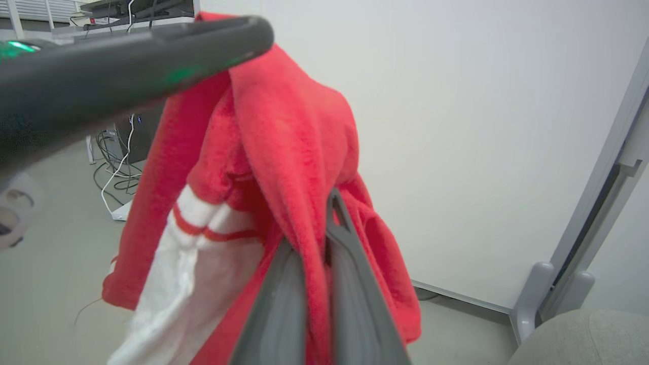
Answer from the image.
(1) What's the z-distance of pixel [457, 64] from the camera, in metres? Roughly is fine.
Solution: About 0.48 m.
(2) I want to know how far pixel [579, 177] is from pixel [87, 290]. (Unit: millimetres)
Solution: About 1286 mm.
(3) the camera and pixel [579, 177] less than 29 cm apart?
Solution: No.
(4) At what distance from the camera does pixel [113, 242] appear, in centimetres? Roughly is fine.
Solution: About 93 cm.
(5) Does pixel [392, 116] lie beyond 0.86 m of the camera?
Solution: No.
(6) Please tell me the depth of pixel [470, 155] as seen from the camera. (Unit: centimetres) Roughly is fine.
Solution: About 53 cm.
